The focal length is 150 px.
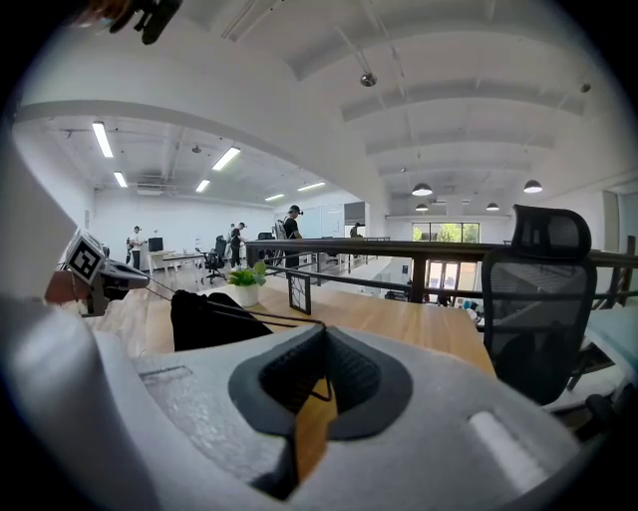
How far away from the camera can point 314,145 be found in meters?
2.13

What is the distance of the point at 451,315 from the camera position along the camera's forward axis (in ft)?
1.39

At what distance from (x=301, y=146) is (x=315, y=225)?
11.642ft

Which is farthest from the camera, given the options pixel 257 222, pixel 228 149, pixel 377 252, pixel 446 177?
pixel 257 222

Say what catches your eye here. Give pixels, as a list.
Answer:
- bag (204, 318)
- cords (264, 314)

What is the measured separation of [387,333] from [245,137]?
6.633 feet

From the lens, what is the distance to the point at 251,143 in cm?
143.9

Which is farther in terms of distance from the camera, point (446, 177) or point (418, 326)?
point (446, 177)

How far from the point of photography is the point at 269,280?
37.75 inches

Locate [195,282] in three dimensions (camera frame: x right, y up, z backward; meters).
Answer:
(-3.045, -0.793, -2.958)

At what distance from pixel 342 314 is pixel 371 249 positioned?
381mm

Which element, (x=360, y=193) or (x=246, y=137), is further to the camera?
(x=360, y=193)

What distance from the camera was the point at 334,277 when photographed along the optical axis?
94.5 centimetres

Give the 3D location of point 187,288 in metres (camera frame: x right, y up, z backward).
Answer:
(-2.928, -0.847, -2.583)

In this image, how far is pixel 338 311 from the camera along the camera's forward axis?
54.7 centimetres

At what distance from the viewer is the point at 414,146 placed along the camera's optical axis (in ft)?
9.68

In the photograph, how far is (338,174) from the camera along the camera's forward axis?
9.233ft

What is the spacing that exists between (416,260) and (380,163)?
14.845ft
